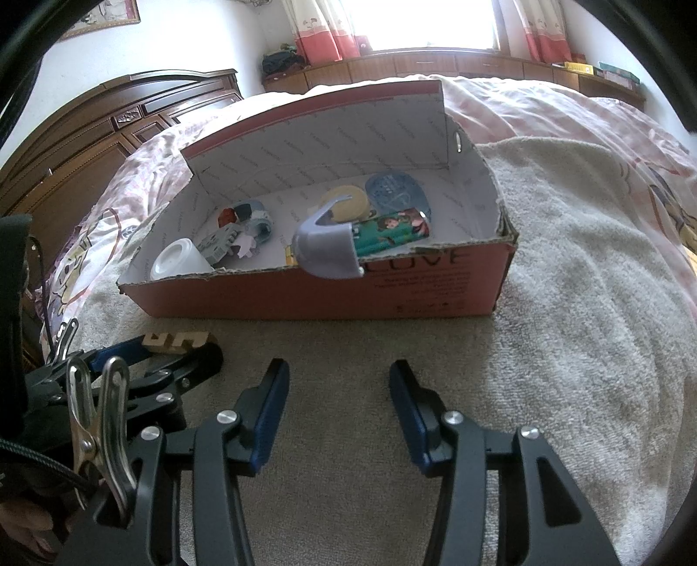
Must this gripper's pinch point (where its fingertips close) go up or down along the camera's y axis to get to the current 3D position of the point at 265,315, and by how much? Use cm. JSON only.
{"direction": "up", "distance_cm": 2.6}

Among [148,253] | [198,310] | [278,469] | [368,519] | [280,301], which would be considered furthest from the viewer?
[148,253]

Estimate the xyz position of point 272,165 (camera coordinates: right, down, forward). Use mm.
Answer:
(-66, -135, 244)

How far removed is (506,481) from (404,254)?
0.298ft

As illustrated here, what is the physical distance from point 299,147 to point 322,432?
0.235 metres

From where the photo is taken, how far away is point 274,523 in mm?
90

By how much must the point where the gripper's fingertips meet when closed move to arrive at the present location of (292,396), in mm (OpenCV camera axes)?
(-24, 15, 1)

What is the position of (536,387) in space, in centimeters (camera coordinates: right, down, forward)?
(9.4, 4.2, 9.4)

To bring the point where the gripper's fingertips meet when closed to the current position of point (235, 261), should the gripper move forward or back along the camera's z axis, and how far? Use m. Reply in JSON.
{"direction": "forward", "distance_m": 0.077}

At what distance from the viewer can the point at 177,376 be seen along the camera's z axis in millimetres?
111

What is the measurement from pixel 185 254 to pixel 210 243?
0.191ft

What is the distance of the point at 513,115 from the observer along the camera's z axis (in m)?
0.238

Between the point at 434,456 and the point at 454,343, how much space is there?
70mm

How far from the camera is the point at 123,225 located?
41.8 centimetres

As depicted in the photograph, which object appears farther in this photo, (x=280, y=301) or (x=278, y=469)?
(x=280, y=301)

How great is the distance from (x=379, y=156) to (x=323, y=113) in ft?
0.213

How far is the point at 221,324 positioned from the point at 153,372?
7.3 cm

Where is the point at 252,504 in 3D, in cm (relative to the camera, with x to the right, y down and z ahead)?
(-4.2, 10.2, 9.7)

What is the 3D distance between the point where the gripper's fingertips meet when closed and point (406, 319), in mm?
45

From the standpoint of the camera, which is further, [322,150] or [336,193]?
[322,150]

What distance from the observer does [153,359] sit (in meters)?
0.176

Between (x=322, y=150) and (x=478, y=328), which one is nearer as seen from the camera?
(x=478, y=328)

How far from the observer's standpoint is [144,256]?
0.201 meters

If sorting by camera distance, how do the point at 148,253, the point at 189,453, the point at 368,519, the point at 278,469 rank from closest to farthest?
1. the point at 189,453
2. the point at 368,519
3. the point at 278,469
4. the point at 148,253

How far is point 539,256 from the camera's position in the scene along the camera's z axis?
0.136 metres

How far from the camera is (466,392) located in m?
0.107

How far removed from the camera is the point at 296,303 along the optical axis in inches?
5.41
